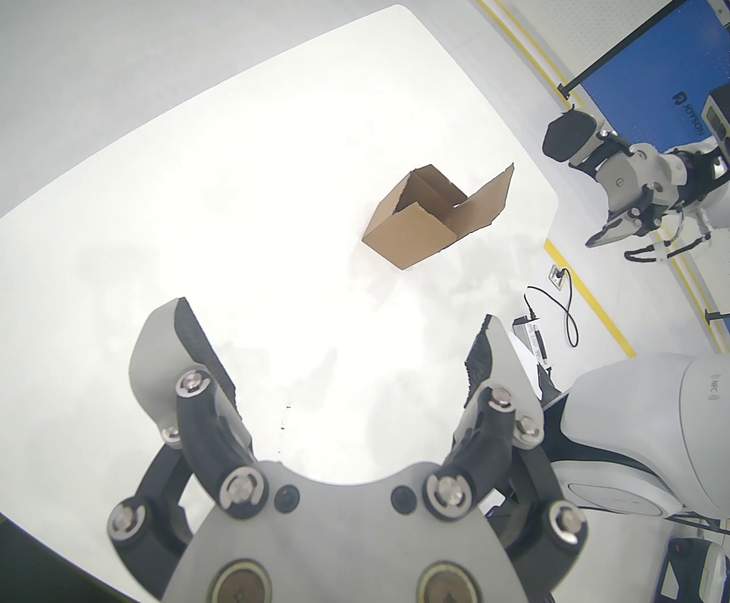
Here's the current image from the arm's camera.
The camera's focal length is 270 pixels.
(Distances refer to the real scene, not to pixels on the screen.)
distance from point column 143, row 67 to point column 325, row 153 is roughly 108.3 cm
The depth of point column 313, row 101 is 40.5 cm.
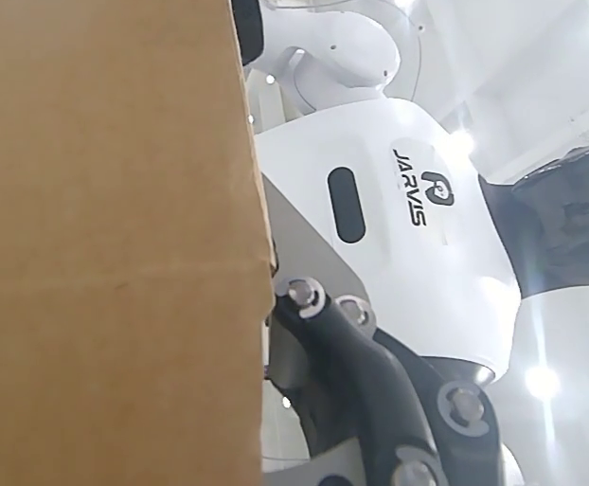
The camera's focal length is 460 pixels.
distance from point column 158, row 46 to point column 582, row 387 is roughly 479.8 cm
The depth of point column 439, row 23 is 469.1 cm.
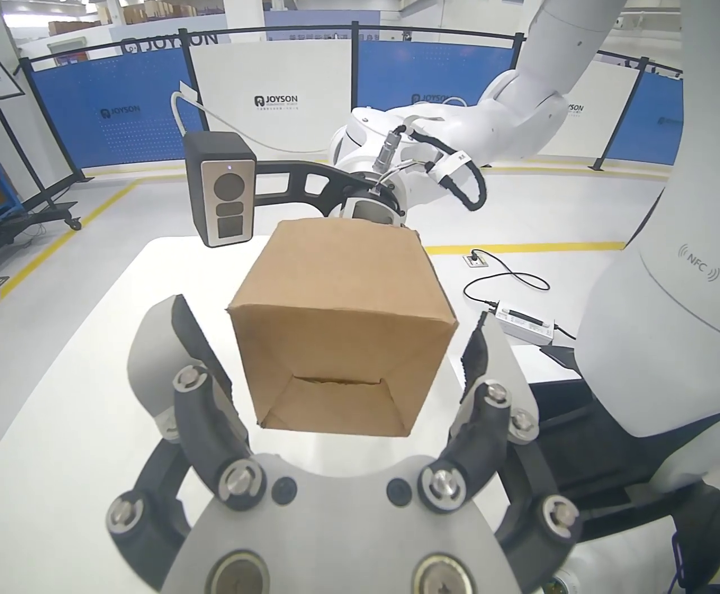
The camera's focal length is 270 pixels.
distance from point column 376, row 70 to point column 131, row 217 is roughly 244.7 cm
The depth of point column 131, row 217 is 207.0 cm.
